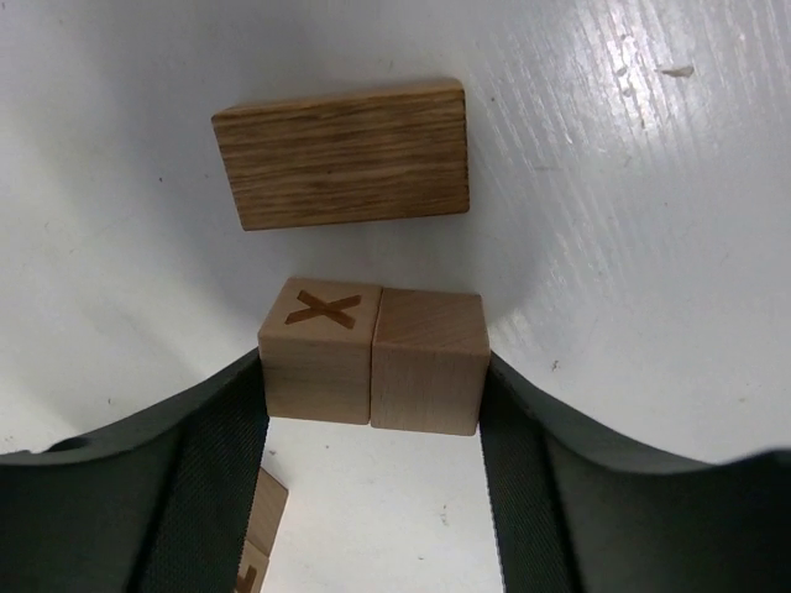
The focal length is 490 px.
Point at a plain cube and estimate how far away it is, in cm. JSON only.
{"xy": [429, 358], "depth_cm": 12.5}
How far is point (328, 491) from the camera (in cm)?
20.0
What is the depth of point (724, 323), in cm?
14.4
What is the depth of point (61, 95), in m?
0.126
